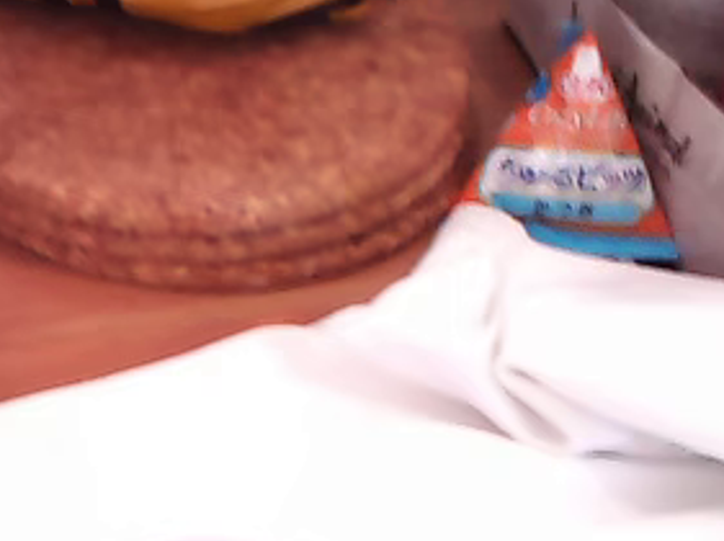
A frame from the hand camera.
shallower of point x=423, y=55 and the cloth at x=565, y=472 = the cloth at x=565, y=472
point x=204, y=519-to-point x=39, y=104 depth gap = 3.4 inches
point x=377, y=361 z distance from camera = 12.0 inches
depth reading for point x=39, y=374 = 11.8 inches
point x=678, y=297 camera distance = 12.1 inches
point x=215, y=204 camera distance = 12.7 inches
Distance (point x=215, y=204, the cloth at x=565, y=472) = 4.6 inches
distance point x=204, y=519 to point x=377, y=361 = 2.7 inches
